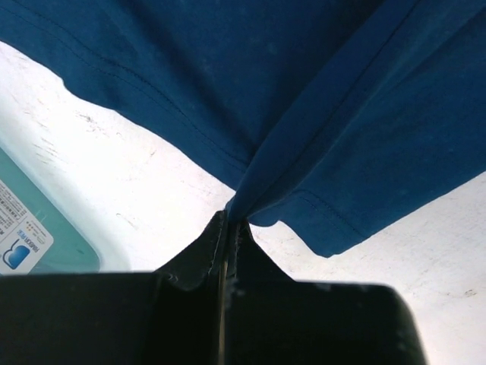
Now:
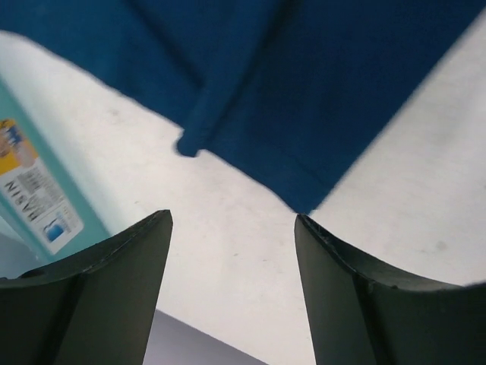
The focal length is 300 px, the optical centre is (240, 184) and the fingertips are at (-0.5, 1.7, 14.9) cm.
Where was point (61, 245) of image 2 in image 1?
[28, 268]
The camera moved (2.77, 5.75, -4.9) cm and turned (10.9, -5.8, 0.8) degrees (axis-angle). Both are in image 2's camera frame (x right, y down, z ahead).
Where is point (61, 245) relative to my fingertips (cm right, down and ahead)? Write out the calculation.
Match in image 1: (28, 268)
Lens distortion: small
Corrected for the turn = (28, 268) rotated by (-10.9, 5.8, -0.8) degrees = (59, 329)
Shift in y = 329 - 245 = 84 px
Pixels from centre = 329 - 184 = 145 px
Depth = (focal length * move down - pixels from centre * move ahead) / shift = (300 * 5.75 - 145 * (-4.9)) / 84 = (1725 - (-710.5)) / 84 = 2435.5 / 84 = 29.0 cm
Right of the camera ~ -17.6 cm
Down from the camera ~ 5.9 cm
Offset = (right, down, depth) - fingertips = (-17.6, 5.9, 29.0) - (-0.5, 1.7, 14.9) = (-17.1, 4.2, 14.1) cm
Between the fingers? no
